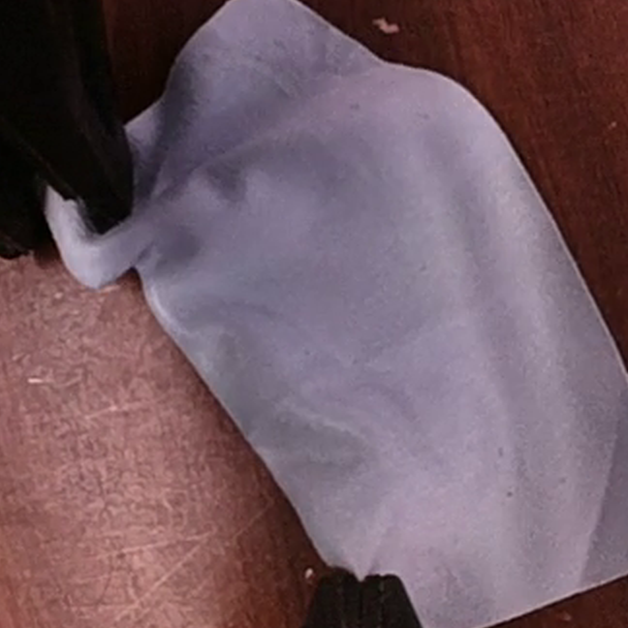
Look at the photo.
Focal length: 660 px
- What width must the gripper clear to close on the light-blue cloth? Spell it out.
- seventy millimetres
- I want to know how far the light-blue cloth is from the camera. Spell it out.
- one hundred seventeen millimetres
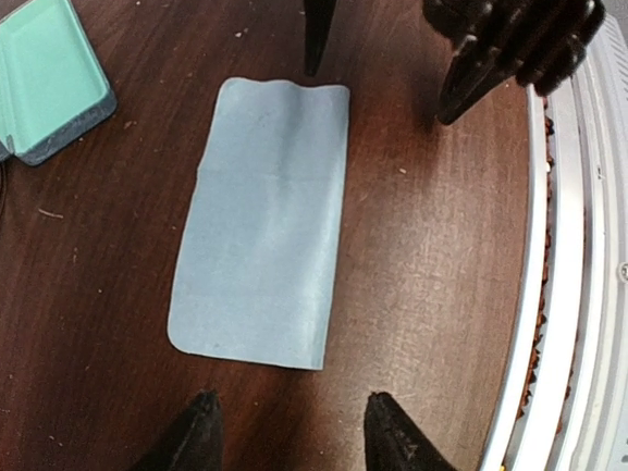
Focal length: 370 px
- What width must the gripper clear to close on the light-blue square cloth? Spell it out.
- sixty-nine millimetres
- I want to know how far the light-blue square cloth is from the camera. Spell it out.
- one hundred fifty-three millimetres
